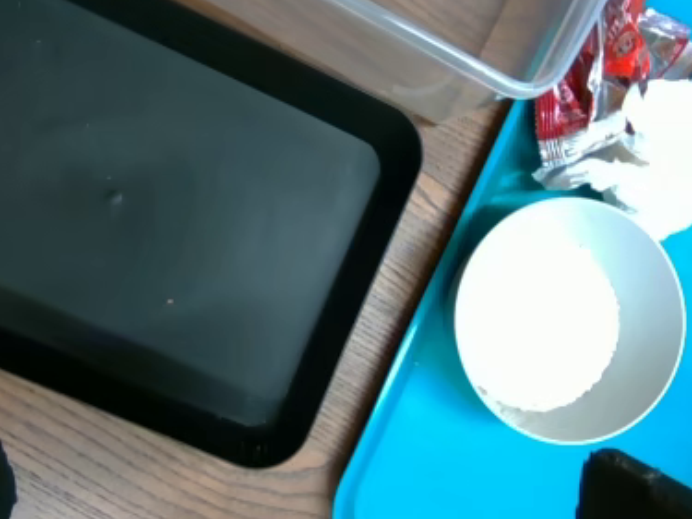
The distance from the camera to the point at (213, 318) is 12.2 inches.
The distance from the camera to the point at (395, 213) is 12.1 inches.
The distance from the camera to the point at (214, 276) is 12.3 inches.
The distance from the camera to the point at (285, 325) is 12.5 inches.
